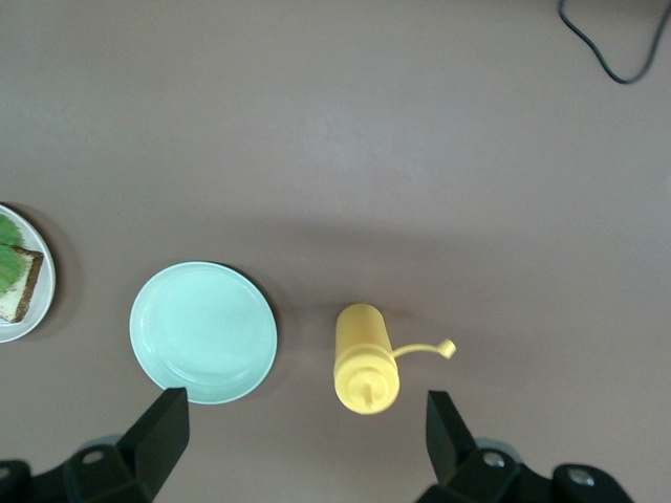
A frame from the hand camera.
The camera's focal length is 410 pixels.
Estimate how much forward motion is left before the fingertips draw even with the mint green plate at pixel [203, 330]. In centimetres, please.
Depth-wise, along the approach, the mint green plate at pixel [203, 330] lies in front of the fingers by 38.2 cm.
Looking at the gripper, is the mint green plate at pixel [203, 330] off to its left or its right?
The mint green plate at pixel [203, 330] is positioned to the gripper's left.
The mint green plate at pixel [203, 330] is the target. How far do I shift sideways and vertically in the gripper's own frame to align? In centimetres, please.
The alignment correction needed for the mint green plate at pixel [203, 330] in the gripper's frame is 16.9 cm left and 9.1 cm down.
